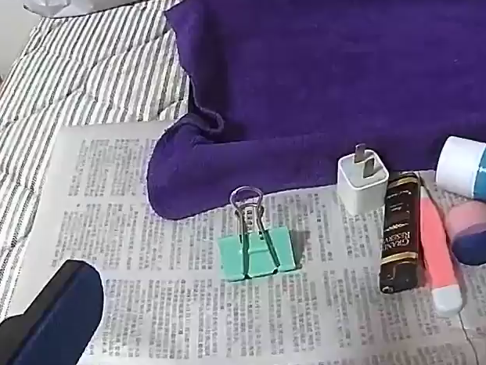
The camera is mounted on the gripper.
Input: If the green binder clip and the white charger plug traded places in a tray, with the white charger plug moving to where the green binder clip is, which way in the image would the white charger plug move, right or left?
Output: left
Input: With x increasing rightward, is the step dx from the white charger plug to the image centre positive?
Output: no
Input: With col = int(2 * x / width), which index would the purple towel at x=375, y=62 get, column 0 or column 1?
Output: column 1
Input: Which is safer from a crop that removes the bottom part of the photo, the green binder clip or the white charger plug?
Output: the white charger plug
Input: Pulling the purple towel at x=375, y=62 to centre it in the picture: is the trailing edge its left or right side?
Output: right
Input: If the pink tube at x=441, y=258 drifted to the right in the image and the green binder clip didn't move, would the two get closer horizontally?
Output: no
